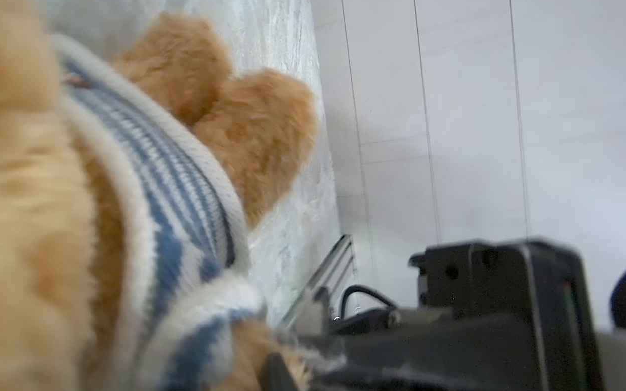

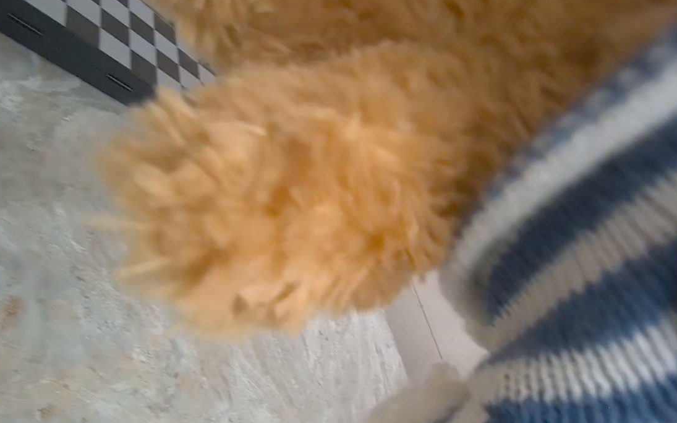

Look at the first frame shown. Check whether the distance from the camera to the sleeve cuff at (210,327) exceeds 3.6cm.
yes

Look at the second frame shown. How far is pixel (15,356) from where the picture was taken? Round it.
Somewhere near 24cm.

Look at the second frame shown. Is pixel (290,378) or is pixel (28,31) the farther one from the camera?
My answer is pixel (290,378).

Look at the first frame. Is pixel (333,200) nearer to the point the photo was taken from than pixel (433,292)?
no

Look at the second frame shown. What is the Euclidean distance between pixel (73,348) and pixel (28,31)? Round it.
About 24cm, straight-line.

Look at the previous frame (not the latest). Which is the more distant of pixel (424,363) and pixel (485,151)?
The farther one is pixel (485,151).

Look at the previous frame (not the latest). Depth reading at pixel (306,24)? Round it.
That's 60cm.

